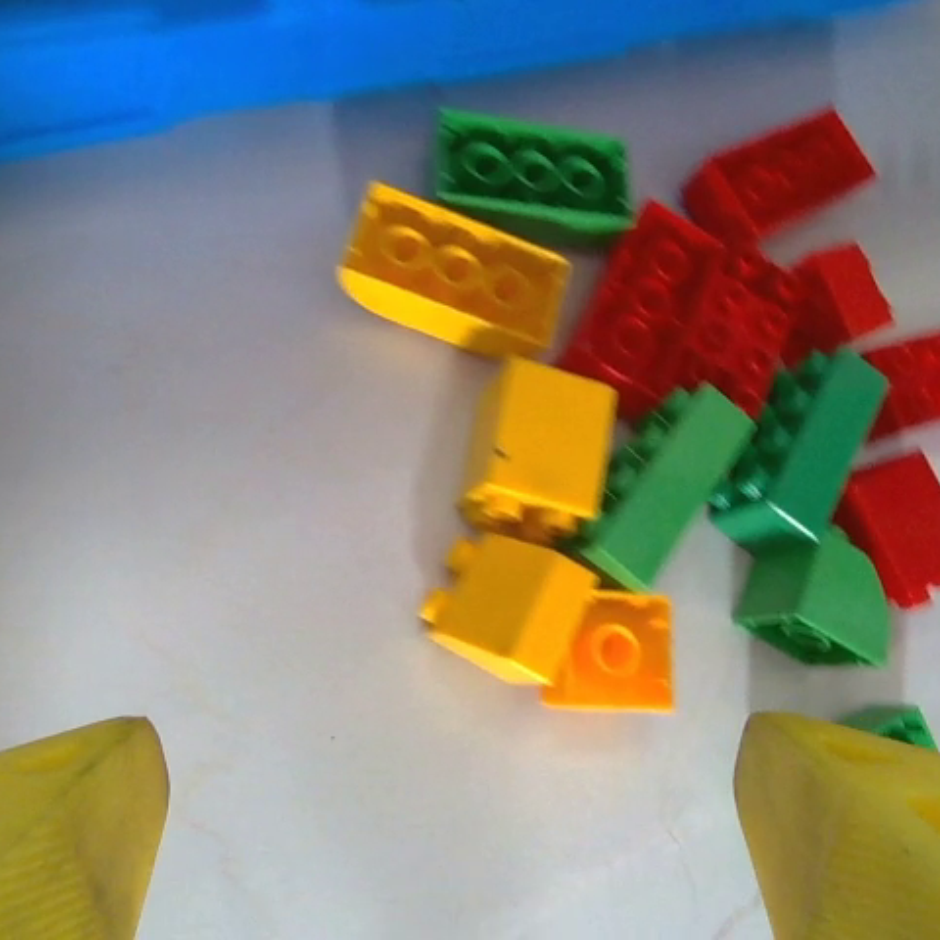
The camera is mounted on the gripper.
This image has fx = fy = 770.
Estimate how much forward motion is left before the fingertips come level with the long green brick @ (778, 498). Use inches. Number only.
5.1
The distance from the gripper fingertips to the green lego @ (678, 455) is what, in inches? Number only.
5.7
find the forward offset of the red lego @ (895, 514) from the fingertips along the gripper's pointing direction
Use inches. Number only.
5.3
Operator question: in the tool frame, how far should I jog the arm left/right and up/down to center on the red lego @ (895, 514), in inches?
5.4 right and 1.6 down
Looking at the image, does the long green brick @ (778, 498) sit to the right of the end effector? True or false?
true
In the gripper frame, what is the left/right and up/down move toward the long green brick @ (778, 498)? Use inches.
3.8 right and 1.3 down
